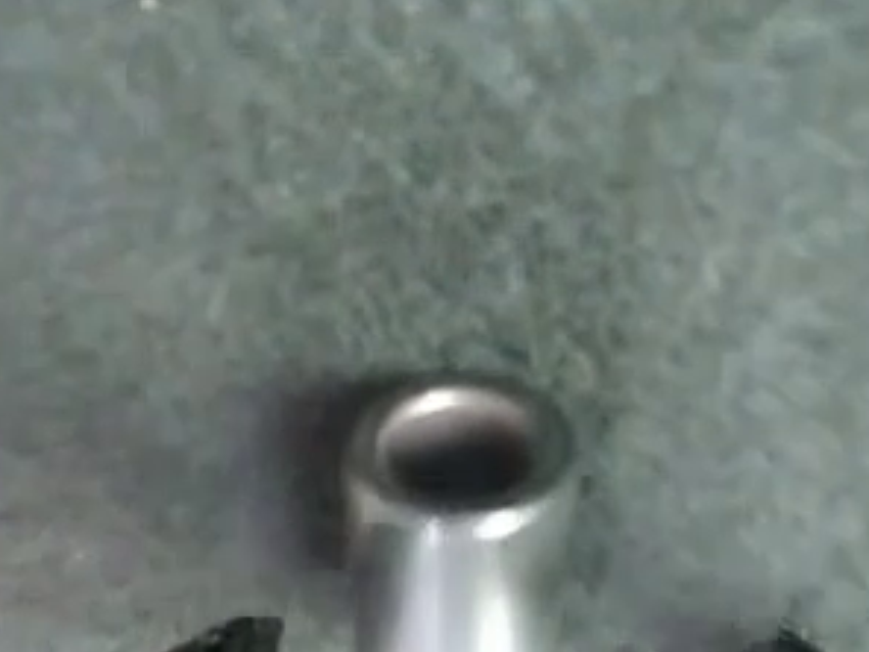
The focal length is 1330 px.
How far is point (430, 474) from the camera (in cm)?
11.8
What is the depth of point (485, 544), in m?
0.112
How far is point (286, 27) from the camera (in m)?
0.104
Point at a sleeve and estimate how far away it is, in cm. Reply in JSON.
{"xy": [456, 580], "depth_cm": 11.4}
